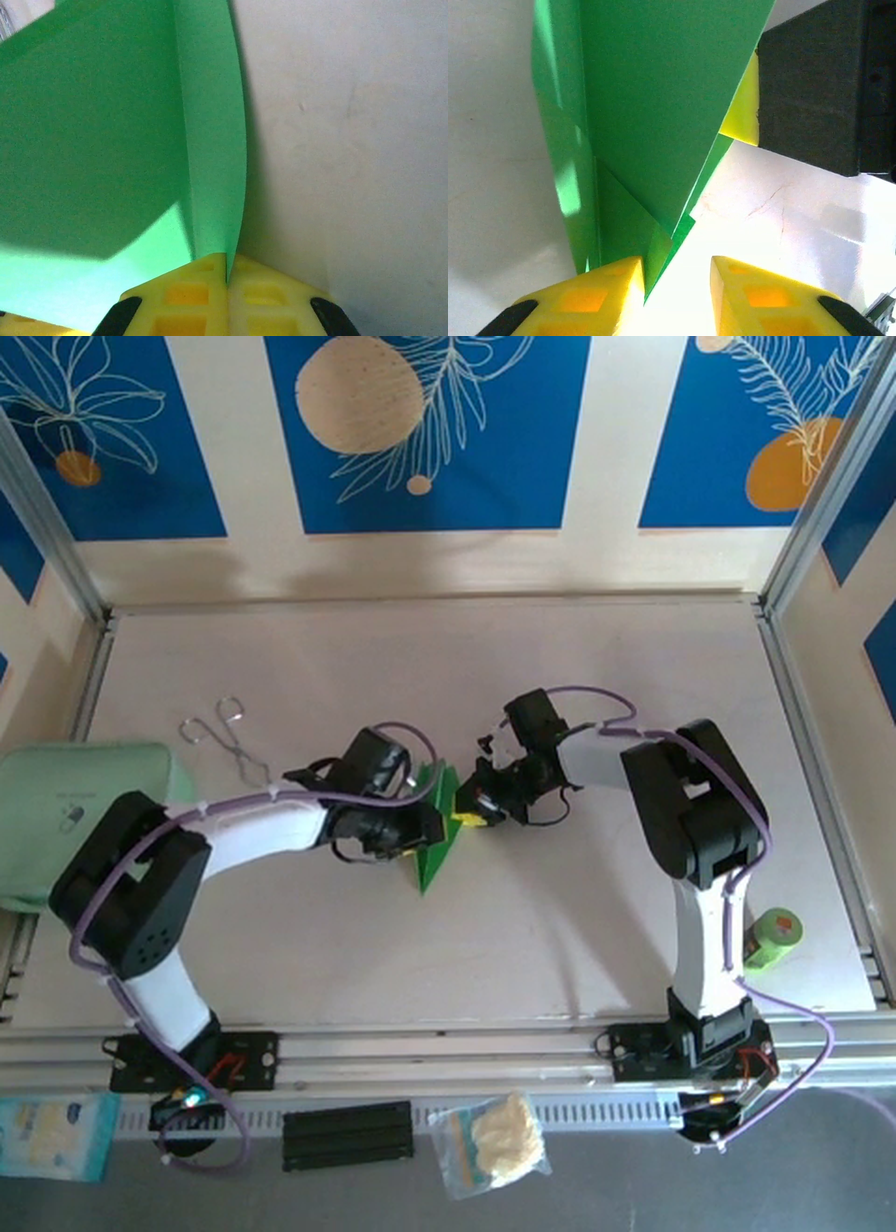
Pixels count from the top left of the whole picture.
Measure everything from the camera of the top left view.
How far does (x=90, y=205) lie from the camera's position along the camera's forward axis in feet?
0.29

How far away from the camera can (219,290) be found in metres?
0.07

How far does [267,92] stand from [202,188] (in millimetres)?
38

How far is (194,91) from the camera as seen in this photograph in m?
0.07

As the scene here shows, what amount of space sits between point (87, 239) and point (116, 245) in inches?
0.40

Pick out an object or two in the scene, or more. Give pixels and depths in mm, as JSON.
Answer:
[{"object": "paper", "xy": [105, 140], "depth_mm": 81}]

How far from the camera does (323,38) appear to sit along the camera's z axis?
43 millimetres

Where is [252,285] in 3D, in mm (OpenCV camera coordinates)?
(8, 30, 71)

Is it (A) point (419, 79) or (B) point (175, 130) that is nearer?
(A) point (419, 79)

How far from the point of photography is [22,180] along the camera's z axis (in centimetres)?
8.5

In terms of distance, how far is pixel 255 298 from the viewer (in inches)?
2.83

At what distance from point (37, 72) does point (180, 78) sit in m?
0.04

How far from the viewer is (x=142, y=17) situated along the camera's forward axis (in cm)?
6.9

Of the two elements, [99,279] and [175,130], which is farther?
[99,279]

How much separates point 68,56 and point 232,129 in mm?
49

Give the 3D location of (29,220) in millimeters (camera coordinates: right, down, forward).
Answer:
(-64, 17, 90)

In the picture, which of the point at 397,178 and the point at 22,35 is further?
the point at 22,35

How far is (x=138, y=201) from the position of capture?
3.53 inches
